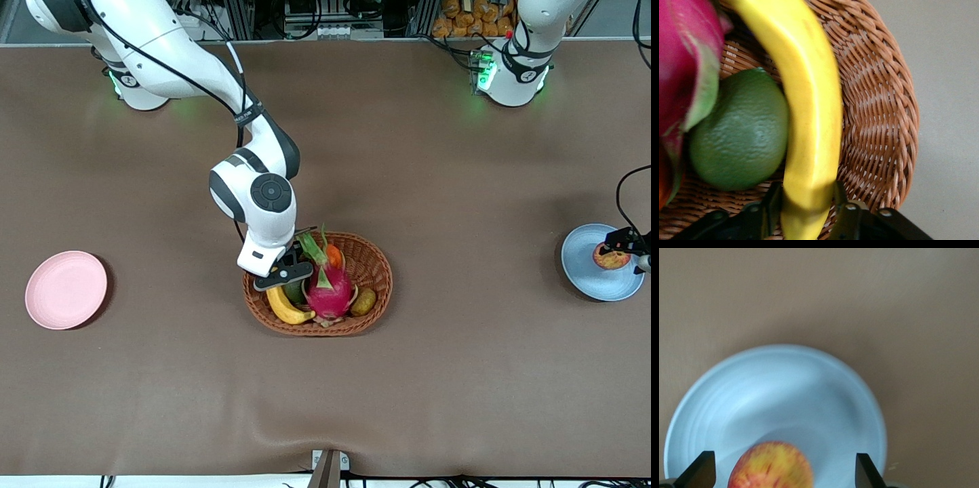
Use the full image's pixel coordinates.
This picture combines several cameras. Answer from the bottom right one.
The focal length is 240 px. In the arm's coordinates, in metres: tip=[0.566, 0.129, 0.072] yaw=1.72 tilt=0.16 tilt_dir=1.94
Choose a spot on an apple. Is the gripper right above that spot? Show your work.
Apple: pixel (769, 481)
Where the gripper would land: (782, 451)
Gap right in the image ≈ -0.012 m
Gap up in the image ≈ -0.017 m
Image right, in the arm's axes = (cos(yaw), sin(yaw)) = (cos(1.72), sin(1.72)) = (-0.149, 0.989)
Image up, in the arm's axes = (-sin(yaw), cos(yaw)) = (-0.989, -0.149)
Move = gap right · image right + gap up · image up = -0.012 · (-0.149, 0.989) + (-0.017) · (-0.989, -0.149) = (0.019, -0.009) m
New position = tip + move = (0.566, 0.129) + (0.019, -0.009) = (0.585, 0.120) m
Distance to move = √(0.019² + (-0.009)²) = 0.021 m
Lined up (within 0.02 m)? 0.021 ≥ 0.02, so no
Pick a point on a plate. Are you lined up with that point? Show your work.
Plate: pixel (774, 393)
Where the gripper would land: (782, 451)
Gap right in the image ≈ -0.004 m
Gap up in the image ≈ 0.043 m
Image right, in the arm's axes = (cos(yaw), sin(yaw)) = (cos(1.72), sin(1.72)) = (-0.149, 0.989)
Image up, in the arm's axes = (-sin(yaw), cos(yaw)) = (-0.989, -0.149)
Move = gap right · image right + gap up · image up = -0.004 · (-0.149, 0.989) + 0.043 · (-0.989, -0.149) = (-0.042, -0.010) m
New position = tip + move = (0.566, 0.129) + (-0.042, -0.010) = (0.524, 0.119) m
Distance to move = √((-0.042)² + (-0.010)²) = 0.043 m
Lined up (within 0.02 m)? 0.043 ≥ 0.02, so no
